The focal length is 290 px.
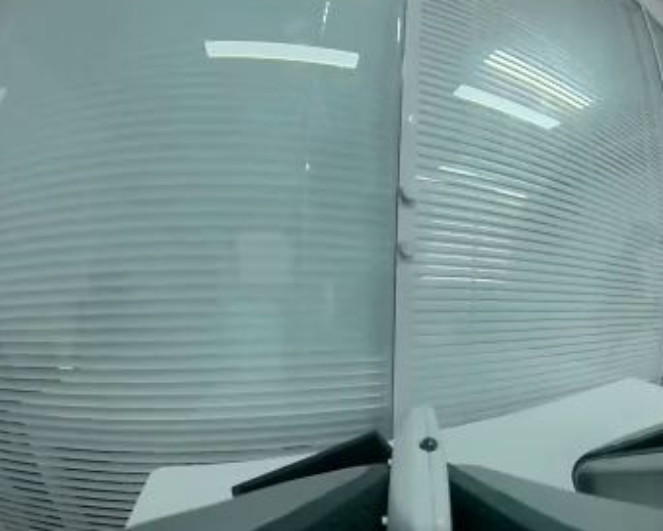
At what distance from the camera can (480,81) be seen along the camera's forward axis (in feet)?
1.762

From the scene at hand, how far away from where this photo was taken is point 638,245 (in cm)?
58.9

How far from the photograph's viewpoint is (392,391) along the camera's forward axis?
501 mm

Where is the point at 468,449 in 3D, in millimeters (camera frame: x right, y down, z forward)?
(220, 309, 394)

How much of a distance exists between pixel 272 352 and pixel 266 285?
4.34 inches

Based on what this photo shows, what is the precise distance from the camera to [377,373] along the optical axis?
507 mm

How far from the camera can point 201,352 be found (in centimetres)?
47.3

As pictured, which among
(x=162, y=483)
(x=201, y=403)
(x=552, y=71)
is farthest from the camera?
(x=552, y=71)

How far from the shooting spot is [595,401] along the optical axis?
0.477m

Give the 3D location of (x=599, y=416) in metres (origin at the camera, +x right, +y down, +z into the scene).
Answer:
(0.564, 0.313, 0.406)

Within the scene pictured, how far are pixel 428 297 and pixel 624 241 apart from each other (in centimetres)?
65.9

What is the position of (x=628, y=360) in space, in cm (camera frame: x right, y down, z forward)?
(89.8, 26.2, 57.8)

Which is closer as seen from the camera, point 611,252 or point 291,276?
point 291,276

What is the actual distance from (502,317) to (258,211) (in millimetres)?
504

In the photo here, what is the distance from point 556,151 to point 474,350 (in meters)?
0.514

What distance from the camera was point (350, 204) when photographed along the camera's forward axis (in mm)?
507

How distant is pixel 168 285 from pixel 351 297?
0.985 feet

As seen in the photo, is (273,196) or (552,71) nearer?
(273,196)

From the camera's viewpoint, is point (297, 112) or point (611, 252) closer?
point (297, 112)

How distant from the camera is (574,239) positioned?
1.827ft

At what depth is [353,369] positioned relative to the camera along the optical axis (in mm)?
503

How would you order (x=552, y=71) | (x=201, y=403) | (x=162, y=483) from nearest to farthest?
(x=162, y=483), (x=201, y=403), (x=552, y=71)

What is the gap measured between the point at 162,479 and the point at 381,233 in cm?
53.0
